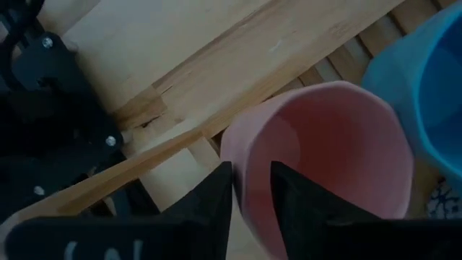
Give the distance from the end effector fingertips to the pink mug located at (325,159). Give it in cm. Answer: 7 cm
